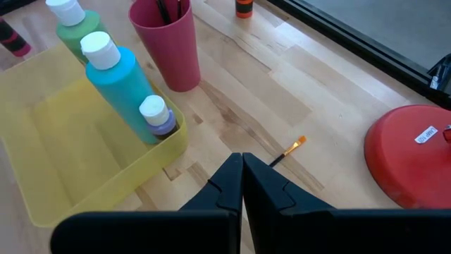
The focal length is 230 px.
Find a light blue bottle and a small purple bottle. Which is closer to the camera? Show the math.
Light blue bottle: pixel (115, 73), depth ≈ 21.0 cm
Small purple bottle: pixel (158, 116), depth ≈ 23.2 cm
Comparison: 21.0 < 23.2
Closer to the camera: light blue bottle
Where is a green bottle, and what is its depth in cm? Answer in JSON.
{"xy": [80, 22], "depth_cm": 24.6}
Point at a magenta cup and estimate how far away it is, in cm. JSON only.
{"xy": [168, 39], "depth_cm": 26.9}
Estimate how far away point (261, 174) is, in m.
0.082
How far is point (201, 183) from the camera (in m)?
0.297
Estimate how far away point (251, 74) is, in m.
0.378
